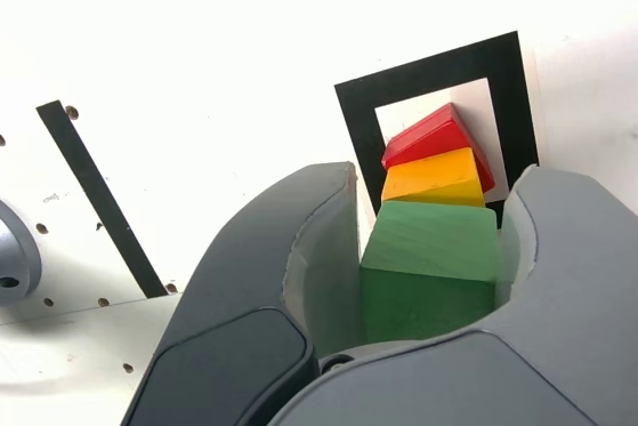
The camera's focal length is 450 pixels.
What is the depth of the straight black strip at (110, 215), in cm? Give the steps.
Real size ≈ 14.8 cm
Endpoints: (47, 104), (156, 296)
Apparent size = √((156 − 47)² + (296 − 104)²) = 221 px
Distance from the camera = focal length × real size / apparent size = 450 × 14.8 / 221 = 30.1 cm
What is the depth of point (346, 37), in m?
0.234
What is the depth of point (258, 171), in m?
0.275
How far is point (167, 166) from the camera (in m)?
0.283
